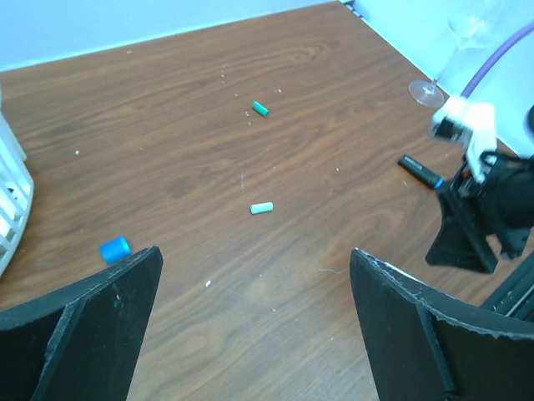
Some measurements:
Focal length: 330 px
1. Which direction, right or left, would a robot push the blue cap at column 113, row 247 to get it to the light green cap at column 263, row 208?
right
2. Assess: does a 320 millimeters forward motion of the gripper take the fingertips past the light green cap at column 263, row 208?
yes
